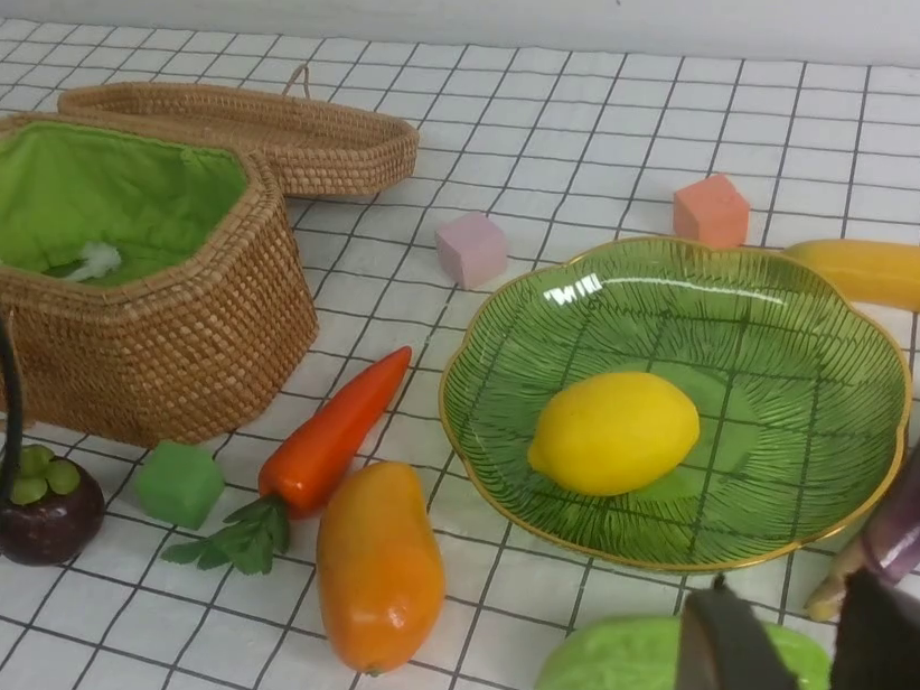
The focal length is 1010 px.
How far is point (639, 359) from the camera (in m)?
0.635
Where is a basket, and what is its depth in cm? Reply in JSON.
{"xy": [160, 356], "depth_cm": 58.1}
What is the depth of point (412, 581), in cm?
49.4
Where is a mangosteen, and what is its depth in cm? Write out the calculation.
Location: (50, 519)
Edges: (33, 564), (71, 461)
Size in the image = √((71 − 33)² + (564 − 461)²) = 110 px
True size ≈ 6.2 cm
Depth = focal length × true size / size in the image = 1010 × 6.2 / 110 = 56.9 cm
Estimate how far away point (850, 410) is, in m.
0.574
